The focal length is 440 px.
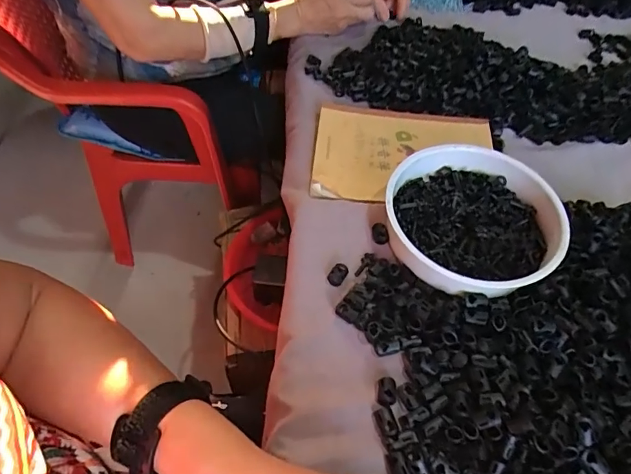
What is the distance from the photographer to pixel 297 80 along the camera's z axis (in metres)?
0.591

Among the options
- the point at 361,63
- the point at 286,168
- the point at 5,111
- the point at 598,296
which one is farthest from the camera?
the point at 5,111

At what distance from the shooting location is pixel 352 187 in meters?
0.482

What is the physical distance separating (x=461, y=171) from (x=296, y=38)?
0.337m

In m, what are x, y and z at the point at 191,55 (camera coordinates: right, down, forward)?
(-0.169, -0.248, 0.604)

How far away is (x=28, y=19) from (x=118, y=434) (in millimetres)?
716

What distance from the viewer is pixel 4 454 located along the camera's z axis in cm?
20.5

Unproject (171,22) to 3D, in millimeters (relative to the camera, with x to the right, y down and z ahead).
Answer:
(-178, -265, 547)

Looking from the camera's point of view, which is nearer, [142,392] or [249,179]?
[142,392]

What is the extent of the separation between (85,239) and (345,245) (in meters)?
0.889

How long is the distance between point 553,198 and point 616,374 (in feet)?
0.539

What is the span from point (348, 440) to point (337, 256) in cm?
15.9

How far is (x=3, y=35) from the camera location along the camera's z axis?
621mm

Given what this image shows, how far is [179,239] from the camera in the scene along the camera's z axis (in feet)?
3.951

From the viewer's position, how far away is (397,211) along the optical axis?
42.8 cm

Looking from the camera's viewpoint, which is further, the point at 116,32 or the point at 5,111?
the point at 5,111

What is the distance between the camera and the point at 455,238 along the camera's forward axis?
1.372 ft

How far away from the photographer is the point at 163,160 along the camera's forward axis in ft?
2.532

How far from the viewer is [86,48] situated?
653 millimetres

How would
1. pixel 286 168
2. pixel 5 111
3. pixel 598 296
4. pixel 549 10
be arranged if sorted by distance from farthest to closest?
pixel 5 111 > pixel 549 10 > pixel 286 168 > pixel 598 296

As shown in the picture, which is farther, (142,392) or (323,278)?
(323,278)

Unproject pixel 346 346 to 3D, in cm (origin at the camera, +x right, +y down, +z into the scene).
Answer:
(2.6, 9.2, 37.3)

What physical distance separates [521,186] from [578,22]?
0.424 metres
